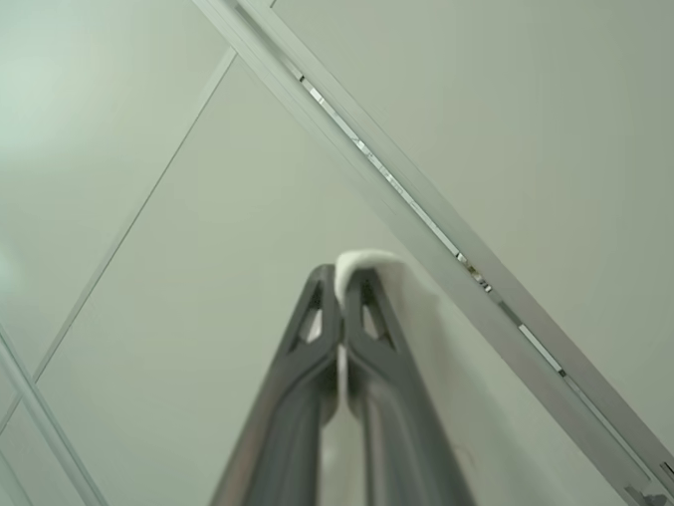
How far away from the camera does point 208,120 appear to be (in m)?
0.668

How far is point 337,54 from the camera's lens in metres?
0.582

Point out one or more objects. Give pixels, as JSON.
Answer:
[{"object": "garment", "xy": [356, 260]}]

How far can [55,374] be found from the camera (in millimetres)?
922

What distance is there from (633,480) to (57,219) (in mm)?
935

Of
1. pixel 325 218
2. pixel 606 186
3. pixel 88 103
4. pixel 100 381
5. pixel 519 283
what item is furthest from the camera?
pixel 100 381

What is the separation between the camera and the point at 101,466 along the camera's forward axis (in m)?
0.896

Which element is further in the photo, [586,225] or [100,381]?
[100,381]

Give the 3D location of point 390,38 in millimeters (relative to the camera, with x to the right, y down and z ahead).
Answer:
(62, -247, 554)

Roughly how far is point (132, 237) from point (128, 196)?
0.215 feet

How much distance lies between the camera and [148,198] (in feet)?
2.426

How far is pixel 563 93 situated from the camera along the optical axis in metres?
0.500

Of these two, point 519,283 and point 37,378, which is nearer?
point 519,283

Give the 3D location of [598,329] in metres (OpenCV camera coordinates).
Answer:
(0.291, 0.084, 0.548)

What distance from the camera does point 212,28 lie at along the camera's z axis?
638 mm

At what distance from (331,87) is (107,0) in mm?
393

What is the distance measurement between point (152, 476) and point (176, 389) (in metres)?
0.192

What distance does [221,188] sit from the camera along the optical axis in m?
0.684
